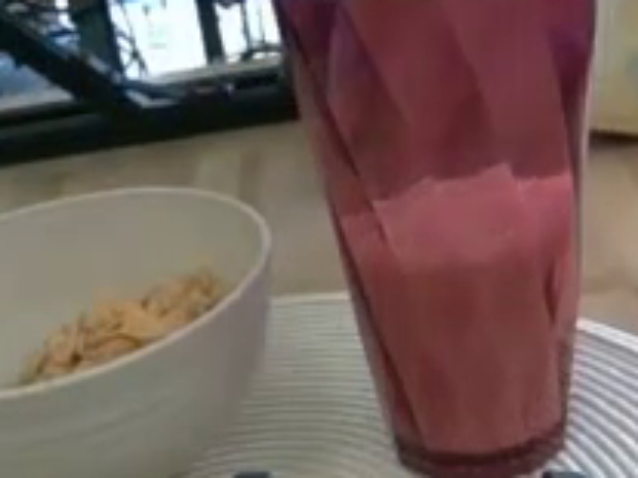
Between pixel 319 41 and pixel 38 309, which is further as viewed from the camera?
pixel 38 309

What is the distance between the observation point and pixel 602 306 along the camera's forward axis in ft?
1.341

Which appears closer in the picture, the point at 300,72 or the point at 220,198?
the point at 300,72

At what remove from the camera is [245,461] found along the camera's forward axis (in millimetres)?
348

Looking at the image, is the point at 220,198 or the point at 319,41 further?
the point at 220,198

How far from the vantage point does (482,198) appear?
270 mm

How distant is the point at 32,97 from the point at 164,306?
0.425 metres

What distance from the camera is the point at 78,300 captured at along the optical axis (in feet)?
1.340

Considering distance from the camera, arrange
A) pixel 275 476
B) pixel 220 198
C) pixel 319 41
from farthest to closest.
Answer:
pixel 220 198
pixel 275 476
pixel 319 41

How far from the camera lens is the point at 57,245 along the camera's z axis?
40.6 cm

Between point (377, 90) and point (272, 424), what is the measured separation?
156 mm

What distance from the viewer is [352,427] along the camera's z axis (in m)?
0.358

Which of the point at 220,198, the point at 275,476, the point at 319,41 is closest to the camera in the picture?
the point at 319,41

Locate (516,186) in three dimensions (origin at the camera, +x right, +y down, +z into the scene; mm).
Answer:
(53, -13, 271)

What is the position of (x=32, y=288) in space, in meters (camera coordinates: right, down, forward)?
(-0.114, 0.020, 0.404)

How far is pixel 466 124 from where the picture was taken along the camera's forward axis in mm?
259

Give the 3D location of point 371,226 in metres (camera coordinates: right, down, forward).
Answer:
(0.015, -0.003, 0.284)

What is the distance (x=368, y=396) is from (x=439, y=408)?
0.224 ft

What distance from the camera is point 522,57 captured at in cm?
25.4

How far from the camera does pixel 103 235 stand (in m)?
0.408

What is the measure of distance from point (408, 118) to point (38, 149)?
512 mm

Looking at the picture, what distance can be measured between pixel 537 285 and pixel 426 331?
0.114ft

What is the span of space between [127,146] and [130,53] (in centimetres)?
6.7
